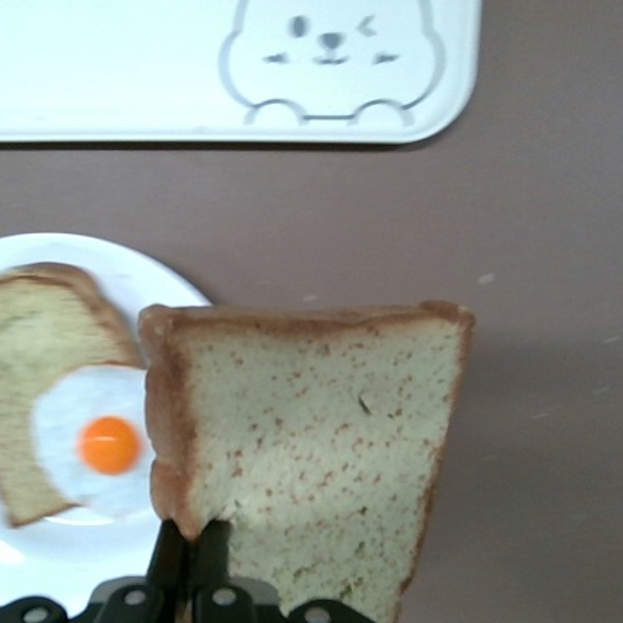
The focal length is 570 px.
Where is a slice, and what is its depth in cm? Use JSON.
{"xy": [296, 425], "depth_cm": 15.2}
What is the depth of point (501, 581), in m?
0.35
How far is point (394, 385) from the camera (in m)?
0.16
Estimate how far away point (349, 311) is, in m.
0.16
